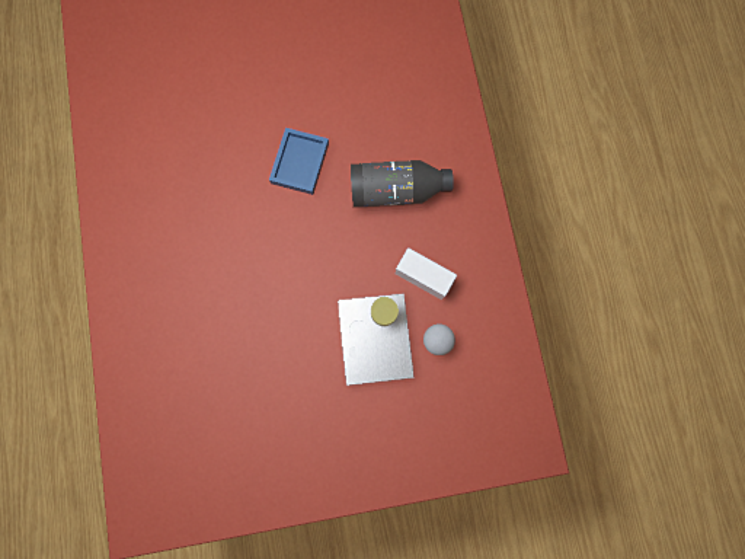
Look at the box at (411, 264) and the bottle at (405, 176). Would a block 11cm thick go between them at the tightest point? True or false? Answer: False
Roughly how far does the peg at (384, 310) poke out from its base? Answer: About 4cm
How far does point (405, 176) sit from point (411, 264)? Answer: About 11cm
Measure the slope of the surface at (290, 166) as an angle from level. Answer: About 1°
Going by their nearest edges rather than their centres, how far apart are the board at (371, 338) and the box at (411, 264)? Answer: About 2cm
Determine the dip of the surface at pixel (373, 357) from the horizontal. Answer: About 0°
